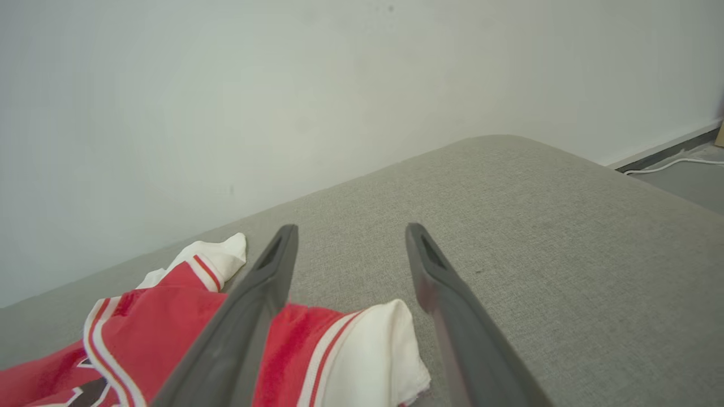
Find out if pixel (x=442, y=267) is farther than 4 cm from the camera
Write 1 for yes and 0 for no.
1
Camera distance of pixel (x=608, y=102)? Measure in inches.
Roughly 22.8 in.
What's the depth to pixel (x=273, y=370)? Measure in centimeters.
Roughly 15.1 cm.
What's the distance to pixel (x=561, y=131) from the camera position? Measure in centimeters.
Roughly 59.2 cm.
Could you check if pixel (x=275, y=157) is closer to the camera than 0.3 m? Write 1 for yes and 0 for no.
0
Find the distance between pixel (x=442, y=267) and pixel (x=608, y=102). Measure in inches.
Roughly 30.0 in.
